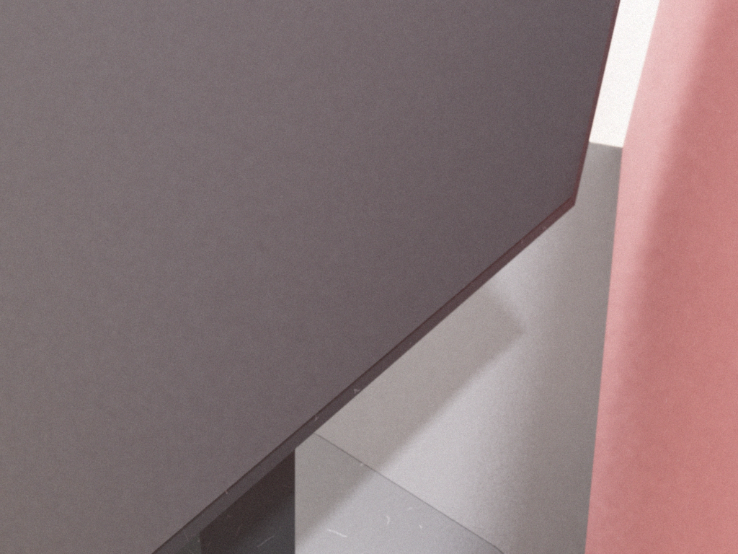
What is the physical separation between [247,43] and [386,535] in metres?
0.296

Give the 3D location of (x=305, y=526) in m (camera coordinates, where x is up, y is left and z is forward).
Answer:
(-0.130, 0.033, 0.450)

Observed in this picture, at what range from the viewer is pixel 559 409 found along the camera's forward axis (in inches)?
21.34

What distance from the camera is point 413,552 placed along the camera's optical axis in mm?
441

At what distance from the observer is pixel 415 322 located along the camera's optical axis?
38.9 centimetres

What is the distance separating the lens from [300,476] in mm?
476

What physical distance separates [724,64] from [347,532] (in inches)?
11.19

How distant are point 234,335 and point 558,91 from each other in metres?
0.219

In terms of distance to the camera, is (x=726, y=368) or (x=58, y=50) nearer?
(x=58, y=50)

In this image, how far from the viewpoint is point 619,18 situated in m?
0.825

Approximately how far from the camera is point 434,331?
0.597m

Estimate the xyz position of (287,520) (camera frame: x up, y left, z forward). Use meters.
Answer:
(-0.109, 0.037, 0.388)

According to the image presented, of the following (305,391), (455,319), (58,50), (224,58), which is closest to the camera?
(58,50)

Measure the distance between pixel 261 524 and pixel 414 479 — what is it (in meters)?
0.142

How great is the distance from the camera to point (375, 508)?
1.515 ft

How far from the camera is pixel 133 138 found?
0.690 ft

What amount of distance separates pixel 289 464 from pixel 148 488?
10.1 cm

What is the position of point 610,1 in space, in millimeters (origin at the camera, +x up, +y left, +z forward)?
(134, -117, 421)

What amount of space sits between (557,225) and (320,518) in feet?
1.172

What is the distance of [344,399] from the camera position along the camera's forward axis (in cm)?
36.4

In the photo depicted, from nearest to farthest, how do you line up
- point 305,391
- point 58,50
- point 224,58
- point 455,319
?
point 58,50 < point 224,58 < point 305,391 < point 455,319

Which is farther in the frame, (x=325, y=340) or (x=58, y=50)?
(x=325, y=340)
